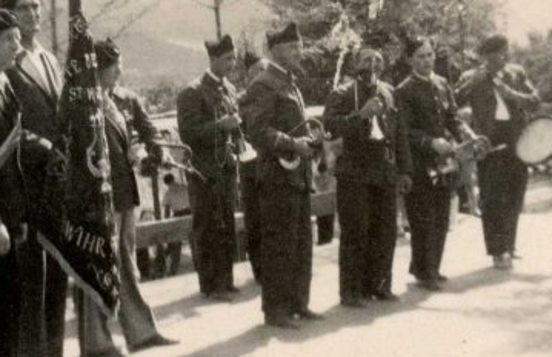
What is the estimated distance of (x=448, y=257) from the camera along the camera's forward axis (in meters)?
8.45

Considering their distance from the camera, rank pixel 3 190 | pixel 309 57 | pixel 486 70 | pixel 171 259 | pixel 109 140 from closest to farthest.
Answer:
pixel 3 190
pixel 109 140
pixel 486 70
pixel 171 259
pixel 309 57

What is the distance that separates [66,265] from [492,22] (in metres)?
47.9

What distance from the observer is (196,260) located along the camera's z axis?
706 centimetres

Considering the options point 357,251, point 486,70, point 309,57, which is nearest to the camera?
point 357,251

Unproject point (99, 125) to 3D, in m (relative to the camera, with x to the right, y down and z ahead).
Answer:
(-0.91, -0.27, 4.87)

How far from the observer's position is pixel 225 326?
20.1 ft

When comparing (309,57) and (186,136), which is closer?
(186,136)

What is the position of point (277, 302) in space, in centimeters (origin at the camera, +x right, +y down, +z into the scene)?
(1, 77, 602)

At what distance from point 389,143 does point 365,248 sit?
747mm

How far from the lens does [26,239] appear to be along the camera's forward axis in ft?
15.3

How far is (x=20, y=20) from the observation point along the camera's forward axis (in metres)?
4.89

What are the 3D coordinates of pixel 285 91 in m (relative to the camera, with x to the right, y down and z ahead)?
(0.06, -0.56, 6.14)

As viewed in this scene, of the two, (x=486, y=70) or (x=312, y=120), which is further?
(x=486, y=70)

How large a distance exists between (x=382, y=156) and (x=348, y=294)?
98 centimetres

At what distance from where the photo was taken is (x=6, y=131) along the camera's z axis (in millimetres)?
4404

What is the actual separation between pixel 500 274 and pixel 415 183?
110 cm

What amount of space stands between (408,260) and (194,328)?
281 centimetres

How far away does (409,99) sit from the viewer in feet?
23.4

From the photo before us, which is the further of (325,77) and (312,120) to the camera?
(325,77)

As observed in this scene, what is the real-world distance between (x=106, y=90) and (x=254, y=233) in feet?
7.63

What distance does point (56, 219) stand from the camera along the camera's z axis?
15.6 ft

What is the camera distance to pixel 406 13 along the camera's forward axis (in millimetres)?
16501
